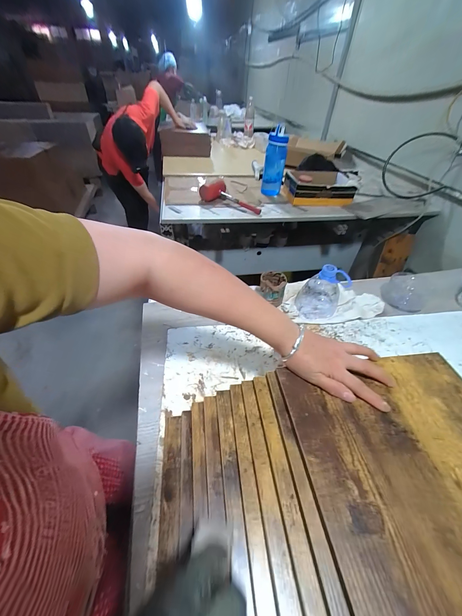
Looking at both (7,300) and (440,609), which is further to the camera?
(440,609)

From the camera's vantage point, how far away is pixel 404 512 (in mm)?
244

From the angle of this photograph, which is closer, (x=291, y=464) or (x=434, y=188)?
(x=291, y=464)

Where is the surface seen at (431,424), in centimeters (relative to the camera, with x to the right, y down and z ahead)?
(25.4, 14.7, 31.0)

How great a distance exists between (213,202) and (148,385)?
1023mm

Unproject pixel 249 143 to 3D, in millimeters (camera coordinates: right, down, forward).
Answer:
(164, -1484, 2207)

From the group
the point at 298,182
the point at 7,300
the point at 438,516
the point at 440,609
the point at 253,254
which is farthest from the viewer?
the point at 253,254

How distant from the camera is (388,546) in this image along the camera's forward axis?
8.85 inches

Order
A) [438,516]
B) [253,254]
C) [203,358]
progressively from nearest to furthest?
[438,516]
[203,358]
[253,254]

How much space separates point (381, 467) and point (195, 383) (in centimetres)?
30.6

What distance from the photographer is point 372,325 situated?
0.601 meters

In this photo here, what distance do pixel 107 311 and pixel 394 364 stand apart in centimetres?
165.8

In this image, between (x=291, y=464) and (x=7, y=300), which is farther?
(x=291, y=464)

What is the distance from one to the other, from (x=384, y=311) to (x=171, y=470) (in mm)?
608

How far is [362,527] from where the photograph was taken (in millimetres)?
233

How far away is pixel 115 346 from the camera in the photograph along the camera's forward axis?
1.594 metres

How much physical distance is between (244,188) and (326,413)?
1.417 meters

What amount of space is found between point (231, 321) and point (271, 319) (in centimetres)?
5.2

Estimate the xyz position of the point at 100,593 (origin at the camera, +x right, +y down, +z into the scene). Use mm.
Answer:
(-160, 350, 300)

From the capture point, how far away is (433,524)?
239 millimetres

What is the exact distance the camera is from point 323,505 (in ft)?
0.800

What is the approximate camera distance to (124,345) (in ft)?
5.307

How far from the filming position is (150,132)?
187.4cm
